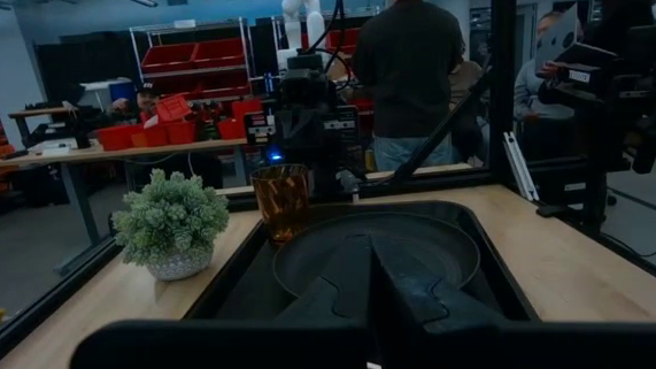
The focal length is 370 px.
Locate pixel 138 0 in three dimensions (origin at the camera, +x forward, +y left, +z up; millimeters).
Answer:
(4396, 2210, 2146)

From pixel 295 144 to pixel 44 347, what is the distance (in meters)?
0.39

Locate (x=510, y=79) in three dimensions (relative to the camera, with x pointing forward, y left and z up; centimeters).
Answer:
(68.1, -34.1, 19.5)

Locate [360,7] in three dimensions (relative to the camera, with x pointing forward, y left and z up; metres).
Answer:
(4.400, -0.384, 2.096)

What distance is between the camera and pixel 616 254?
0.46 meters

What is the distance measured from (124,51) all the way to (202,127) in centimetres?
261.0

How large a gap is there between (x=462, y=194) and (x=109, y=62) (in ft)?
14.57

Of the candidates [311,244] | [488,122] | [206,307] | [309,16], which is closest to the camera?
[206,307]

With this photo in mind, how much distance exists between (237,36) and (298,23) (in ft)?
6.43

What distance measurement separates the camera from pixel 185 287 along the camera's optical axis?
48.8cm

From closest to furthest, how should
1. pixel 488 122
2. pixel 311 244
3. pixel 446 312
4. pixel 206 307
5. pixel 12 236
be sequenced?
pixel 446 312, pixel 206 307, pixel 311 244, pixel 488 122, pixel 12 236

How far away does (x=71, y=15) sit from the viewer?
439.9cm

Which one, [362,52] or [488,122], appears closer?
[488,122]

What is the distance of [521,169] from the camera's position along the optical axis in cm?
67.7

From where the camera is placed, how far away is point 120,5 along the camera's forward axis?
172.87 inches

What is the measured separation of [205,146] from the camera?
2.06 metres

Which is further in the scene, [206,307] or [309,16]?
[309,16]

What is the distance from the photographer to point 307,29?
6.620 ft

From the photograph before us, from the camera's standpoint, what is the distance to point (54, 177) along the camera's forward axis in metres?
3.71

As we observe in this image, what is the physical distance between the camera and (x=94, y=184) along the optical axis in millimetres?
3681

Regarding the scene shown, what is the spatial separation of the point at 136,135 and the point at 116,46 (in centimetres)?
254.5

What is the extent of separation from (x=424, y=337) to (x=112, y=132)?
2462mm
